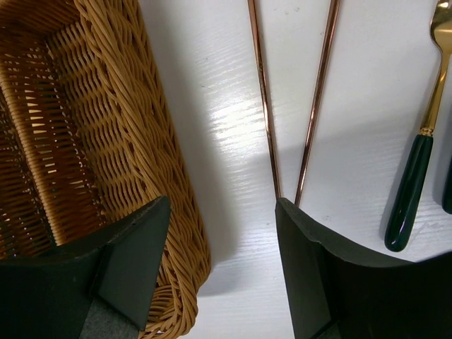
In the left-right direction, how far is the dark-handled utensil at (402, 217) from the fingers, in millimetres? Leave out the unit. Positive means right.
123
How much approach distance remains between the fingertips and the dark-handled utensil at (402, 217), in millimetres? Leave out the unit.
15
Sideways adjustment for the woven divider at (80, 84), in millimetres? Leave out the unit. Count right as positive.
-131
